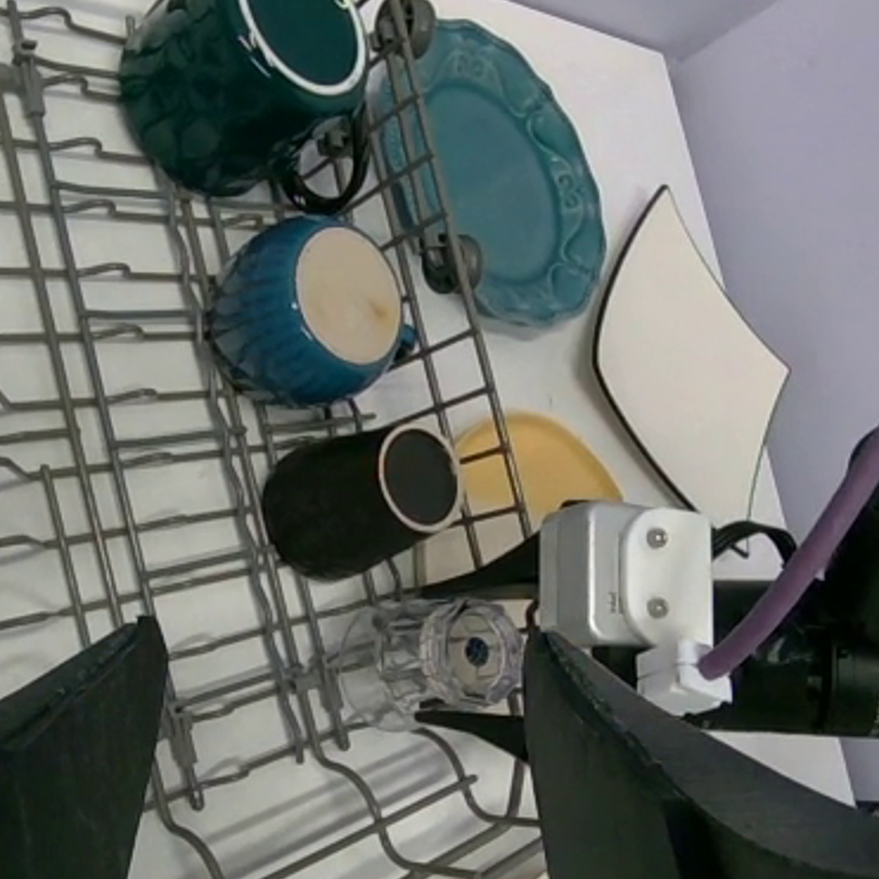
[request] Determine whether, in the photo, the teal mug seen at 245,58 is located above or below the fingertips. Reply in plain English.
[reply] The teal mug seen at 245,58 appears above the fingertips in the photo.
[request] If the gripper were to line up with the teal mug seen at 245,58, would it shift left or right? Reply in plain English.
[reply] Going by the photo, left.
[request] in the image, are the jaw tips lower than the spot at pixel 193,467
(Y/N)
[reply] Y.
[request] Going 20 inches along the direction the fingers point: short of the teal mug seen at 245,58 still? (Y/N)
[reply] N
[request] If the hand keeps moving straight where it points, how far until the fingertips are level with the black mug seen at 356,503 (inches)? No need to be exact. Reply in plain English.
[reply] Looks like 7 inches.
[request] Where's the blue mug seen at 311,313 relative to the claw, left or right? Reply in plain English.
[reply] Looks like left.
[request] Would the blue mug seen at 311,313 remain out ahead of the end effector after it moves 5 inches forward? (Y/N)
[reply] Y
